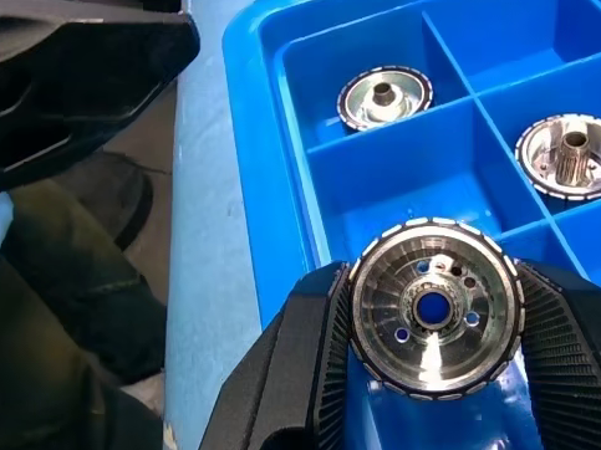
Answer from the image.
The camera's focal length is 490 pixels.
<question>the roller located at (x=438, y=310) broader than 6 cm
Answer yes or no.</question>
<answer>no</answer>
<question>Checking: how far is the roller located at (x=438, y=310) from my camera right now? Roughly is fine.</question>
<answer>10 cm</answer>
